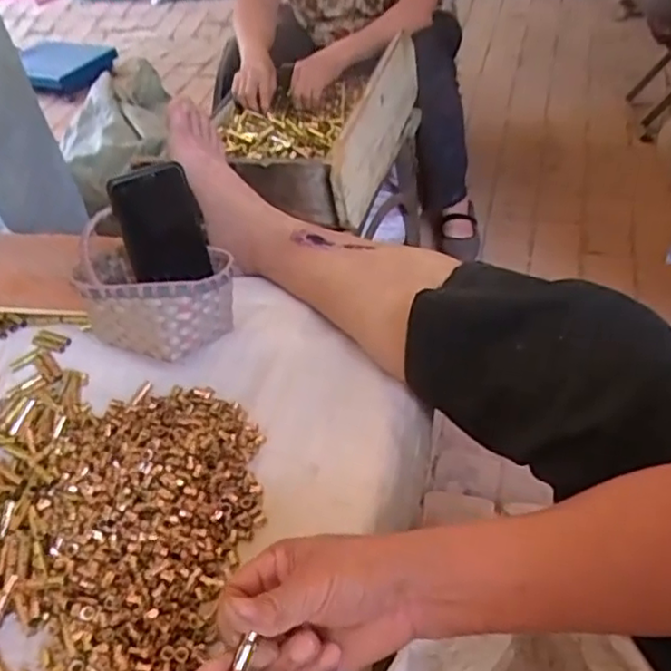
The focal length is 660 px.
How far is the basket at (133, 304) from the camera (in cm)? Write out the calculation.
Edge pixels: (74, 268), (232, 329)
Physical size ≈ 16.9 cm
Size in pixels = √((232 - 74)² + (329 - 268)²) = 169 px
Depth = focal length · physical size / size in pixels = 660 · 16.9 / 169 = 66.0 cm
